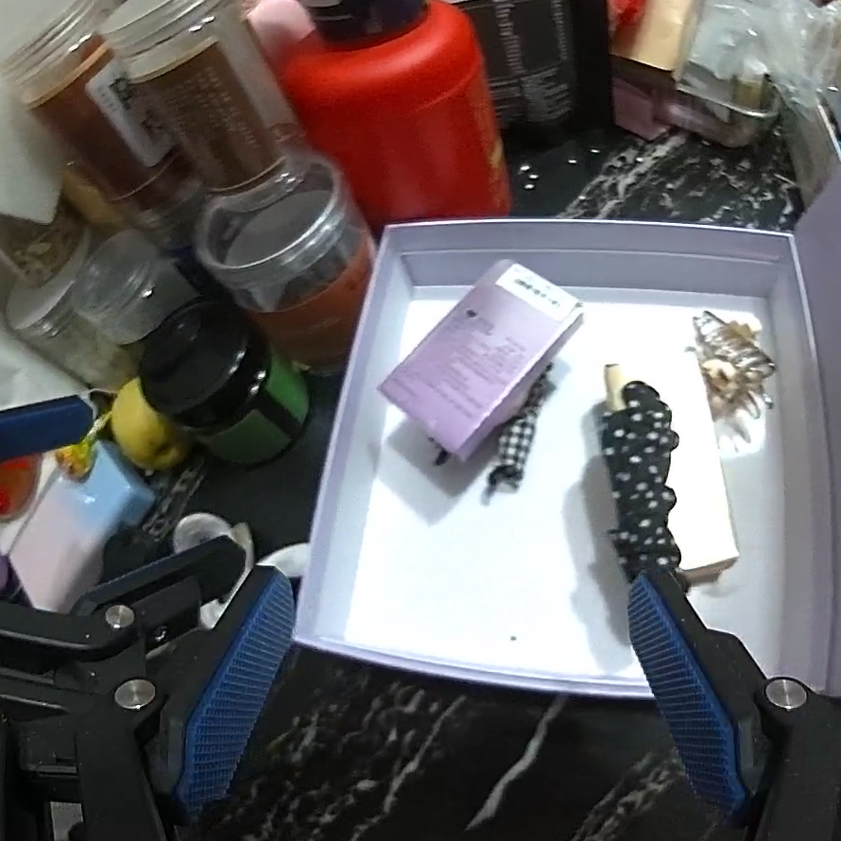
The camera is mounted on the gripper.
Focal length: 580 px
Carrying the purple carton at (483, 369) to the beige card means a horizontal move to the right in the frame.
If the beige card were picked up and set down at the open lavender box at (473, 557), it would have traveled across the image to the left.
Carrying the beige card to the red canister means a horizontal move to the left in the frame.
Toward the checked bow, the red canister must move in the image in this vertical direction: down.
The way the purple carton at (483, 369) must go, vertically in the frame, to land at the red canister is up.
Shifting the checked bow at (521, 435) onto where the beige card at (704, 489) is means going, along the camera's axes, 7.5 cm to the right, 2.2 cm down and 4.7 cm back.
